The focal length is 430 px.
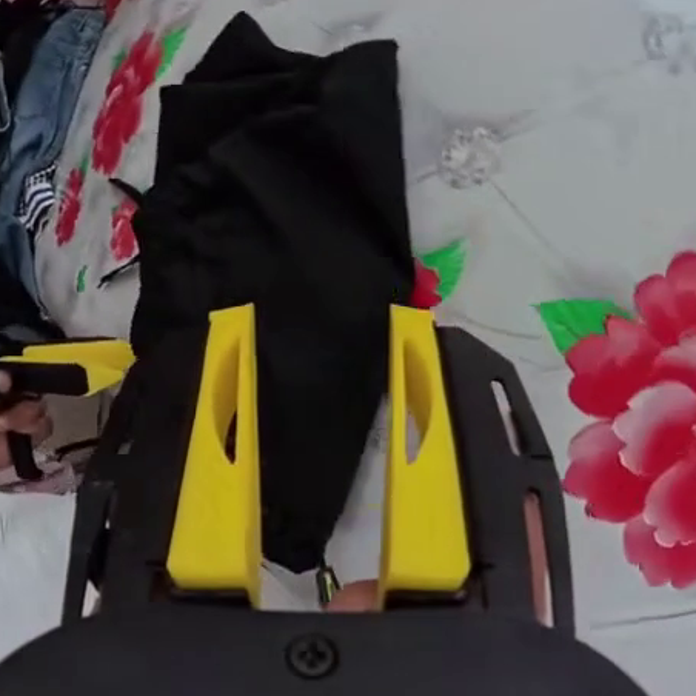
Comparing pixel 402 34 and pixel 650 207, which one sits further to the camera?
pixel 402 34

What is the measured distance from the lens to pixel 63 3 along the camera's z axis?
535 mm

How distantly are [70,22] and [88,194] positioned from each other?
416 millimetres

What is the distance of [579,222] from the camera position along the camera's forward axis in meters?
0.154

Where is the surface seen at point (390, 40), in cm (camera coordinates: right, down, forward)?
(2.7, -16.3, 19.5)

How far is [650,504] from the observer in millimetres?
136

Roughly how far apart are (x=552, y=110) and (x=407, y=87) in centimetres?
7.7

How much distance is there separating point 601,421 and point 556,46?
158mm

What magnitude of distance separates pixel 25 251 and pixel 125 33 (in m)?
0.417

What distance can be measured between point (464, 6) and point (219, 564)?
0.248 m

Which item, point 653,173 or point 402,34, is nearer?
point 653,173

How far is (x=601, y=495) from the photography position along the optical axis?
0.485ft

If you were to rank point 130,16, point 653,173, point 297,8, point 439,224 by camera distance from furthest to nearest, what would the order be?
point 130,16 > point 297,8 > point 439,224 > point 653,173

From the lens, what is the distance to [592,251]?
0.497 feet

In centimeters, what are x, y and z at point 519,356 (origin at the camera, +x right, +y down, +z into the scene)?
(7.0, 0.4, 16.9)

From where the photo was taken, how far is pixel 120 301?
36.8 cm

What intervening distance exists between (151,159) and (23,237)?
1.526 ft

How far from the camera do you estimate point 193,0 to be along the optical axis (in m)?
0.335

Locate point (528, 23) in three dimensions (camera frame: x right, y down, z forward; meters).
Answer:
(0.089, -0.147, 0.157)

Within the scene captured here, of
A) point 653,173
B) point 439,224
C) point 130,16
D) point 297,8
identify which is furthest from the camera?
point 130,16

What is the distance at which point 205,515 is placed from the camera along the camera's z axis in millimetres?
67

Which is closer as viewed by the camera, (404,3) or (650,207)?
(650,207)

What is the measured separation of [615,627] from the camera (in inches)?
5.30
